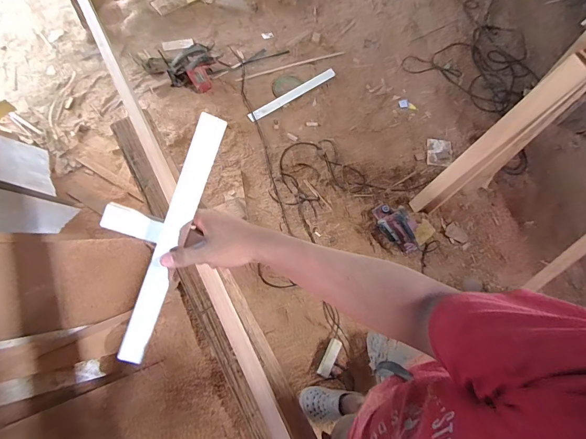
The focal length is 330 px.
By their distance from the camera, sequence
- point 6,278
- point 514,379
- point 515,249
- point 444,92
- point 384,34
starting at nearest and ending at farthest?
1. point 514,379
2. point 6,278
3. point 515,249
4. point 444,92
5. point 384,34

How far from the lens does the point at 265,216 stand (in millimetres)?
1716

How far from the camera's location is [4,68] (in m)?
2.009

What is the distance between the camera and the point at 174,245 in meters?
0.466

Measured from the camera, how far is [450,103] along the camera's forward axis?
2.021 metres

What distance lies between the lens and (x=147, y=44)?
2075 mm

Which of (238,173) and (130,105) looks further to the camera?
(238,173)

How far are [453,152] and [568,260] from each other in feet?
2.785

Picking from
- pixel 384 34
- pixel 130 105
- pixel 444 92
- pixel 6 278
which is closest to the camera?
pixel 130 105

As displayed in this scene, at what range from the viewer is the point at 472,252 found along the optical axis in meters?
1.698

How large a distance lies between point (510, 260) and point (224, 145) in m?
1.609

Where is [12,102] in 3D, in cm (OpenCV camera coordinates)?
(-159.0, -66.2, 188.5)

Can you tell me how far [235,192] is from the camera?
69.66 inches

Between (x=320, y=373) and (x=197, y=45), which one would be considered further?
(x=197, y=45)

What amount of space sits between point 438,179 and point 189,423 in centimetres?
150.8

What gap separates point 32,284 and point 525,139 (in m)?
1.978

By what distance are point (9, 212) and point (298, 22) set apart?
76.68 inches

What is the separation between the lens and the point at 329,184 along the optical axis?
1.797 meters

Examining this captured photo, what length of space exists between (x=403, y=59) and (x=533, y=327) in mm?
2170

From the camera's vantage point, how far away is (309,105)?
6.458 feet

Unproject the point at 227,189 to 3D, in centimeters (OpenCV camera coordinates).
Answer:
(-34.8, -15.8, 177.7)

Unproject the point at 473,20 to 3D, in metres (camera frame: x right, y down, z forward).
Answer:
(1.236, -1.368, 2.286)

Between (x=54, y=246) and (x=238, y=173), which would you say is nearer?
(x=54, y=246)
